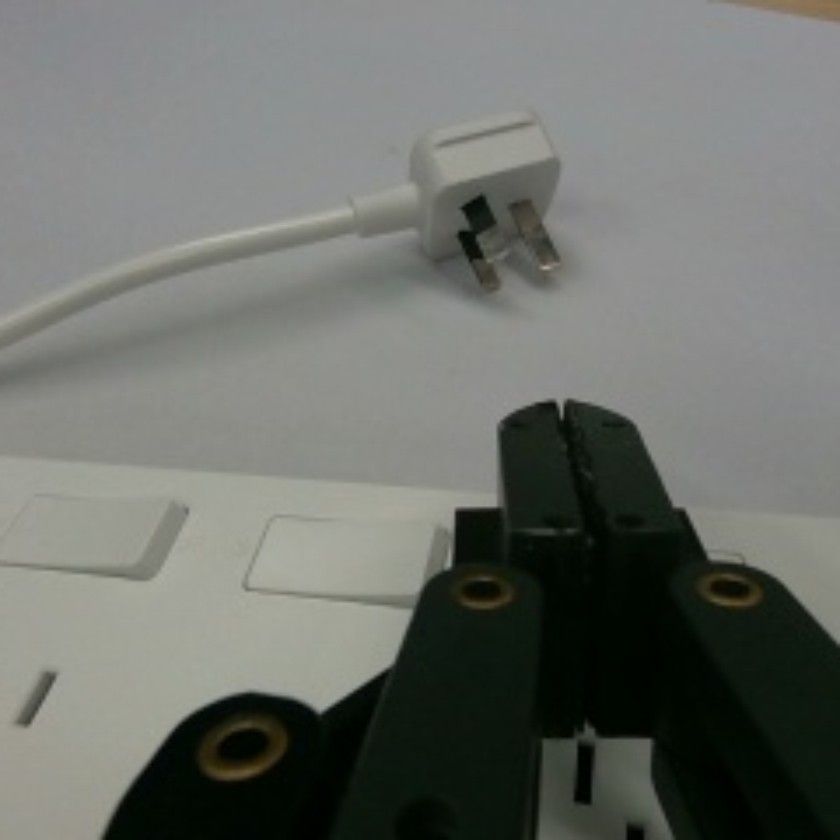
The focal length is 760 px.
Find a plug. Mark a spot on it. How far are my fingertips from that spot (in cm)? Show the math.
Where the fingertips would meet: pixel (556, 463), depth ≈ 11.2 cm
Plug: pixel (474, 201), depth ≈ 18.9 cm
Forward = object depth − fingertip depth = 18.9 − 11.2 = 7.7 cm
Right of the fingertips ≈ -1.4 cm
Down from the fingertips ≈ -6.1 cm
Straight-line distance = √(forward² + right² + down²) = √(7.7² + (-1.4)² + (-6.1)²) = 9.9 cm
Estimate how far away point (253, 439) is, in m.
0.168
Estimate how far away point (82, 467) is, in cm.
13.2
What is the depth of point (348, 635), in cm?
10.7
